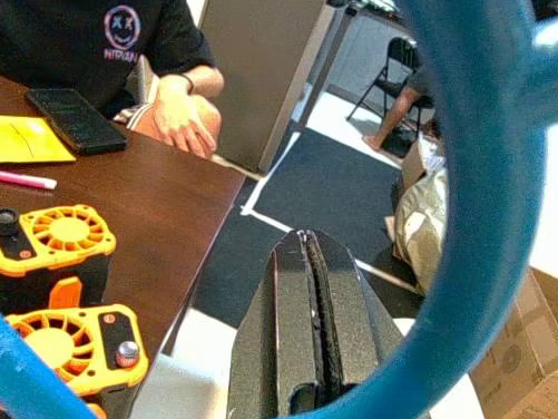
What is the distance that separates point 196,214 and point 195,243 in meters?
0.05

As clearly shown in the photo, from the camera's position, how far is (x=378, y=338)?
0.07m

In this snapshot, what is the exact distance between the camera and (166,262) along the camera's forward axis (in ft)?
1.54

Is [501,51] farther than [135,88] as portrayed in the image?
No

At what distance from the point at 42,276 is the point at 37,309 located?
24 mm

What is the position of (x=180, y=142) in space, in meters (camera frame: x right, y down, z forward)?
(-0.165, -0.114, 0.749)

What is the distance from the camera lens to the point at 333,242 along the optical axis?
0.10 meters

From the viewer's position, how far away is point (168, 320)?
0.41 metres

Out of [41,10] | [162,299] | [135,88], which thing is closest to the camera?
[162,299]

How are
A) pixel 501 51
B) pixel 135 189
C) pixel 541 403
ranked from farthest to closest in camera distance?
pixel 541 403, pixel 135 189, pixel 501 51

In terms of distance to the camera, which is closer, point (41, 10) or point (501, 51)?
point (501, 51)

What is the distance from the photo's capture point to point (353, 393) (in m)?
0.06

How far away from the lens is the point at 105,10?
2.587ft

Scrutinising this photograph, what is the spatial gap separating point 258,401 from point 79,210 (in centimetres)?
31.7

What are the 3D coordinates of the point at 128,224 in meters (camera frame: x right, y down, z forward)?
(-0.166, 0.016, 0.495)

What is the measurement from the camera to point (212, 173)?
647mm

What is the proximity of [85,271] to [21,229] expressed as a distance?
0.05 m

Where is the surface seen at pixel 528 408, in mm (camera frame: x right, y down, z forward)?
(668, 531, 1255)

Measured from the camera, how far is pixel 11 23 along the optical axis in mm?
762

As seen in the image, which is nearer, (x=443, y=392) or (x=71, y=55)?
(x=443, y=392)

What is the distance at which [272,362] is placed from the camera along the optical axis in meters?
0.07

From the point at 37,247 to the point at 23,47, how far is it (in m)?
0.66
